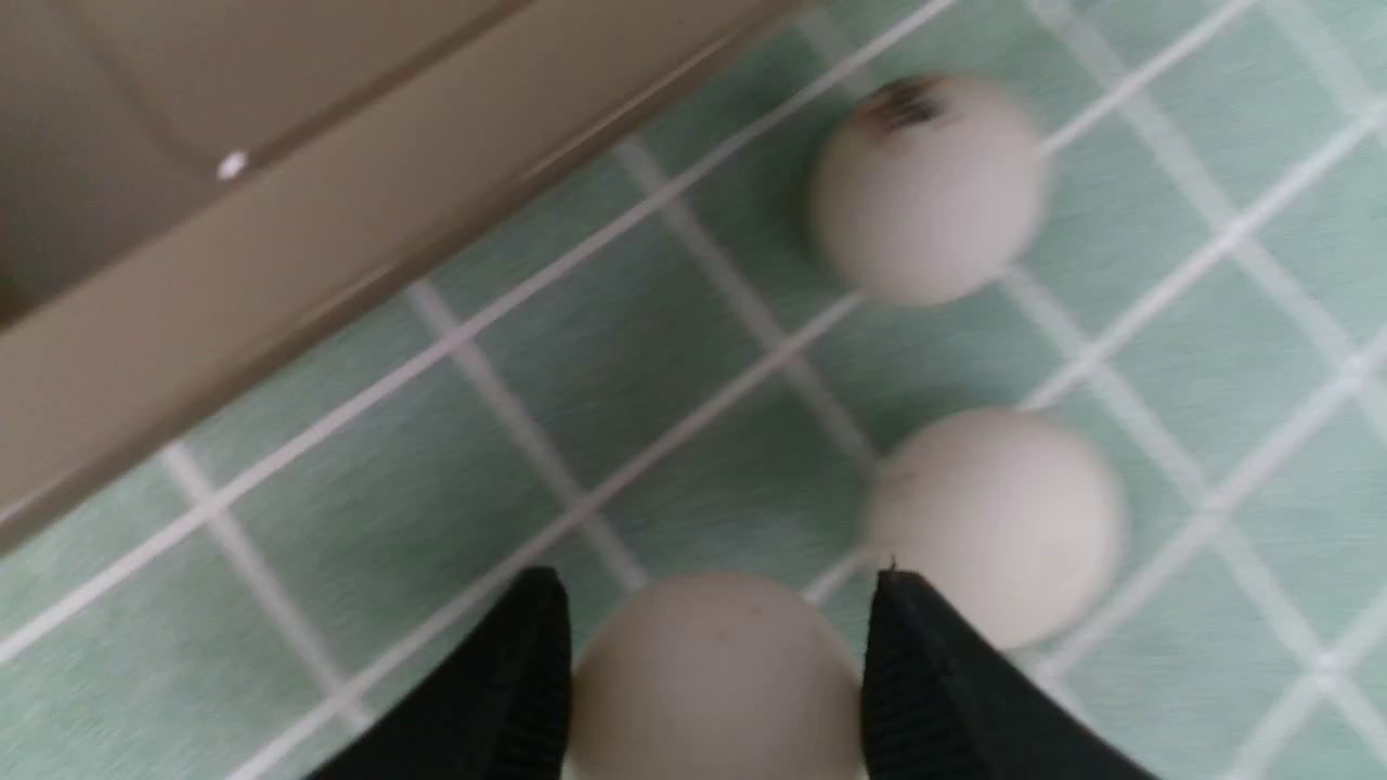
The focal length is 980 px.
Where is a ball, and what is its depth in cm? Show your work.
Location: (932, 171)
Endpoints: (854, 113), (1006, 265)
Size in pixels = sqrt((1006 - 854)^2 + (265 - 113)^2) = 215 px
True size ≈ 3.5 cm
Depth = focal length * true size / size in pixels = 980 * 3.5 / 215 = 16.0 cm
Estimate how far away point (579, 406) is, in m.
0.163
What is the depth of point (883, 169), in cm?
15.4
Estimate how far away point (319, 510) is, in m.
0.153
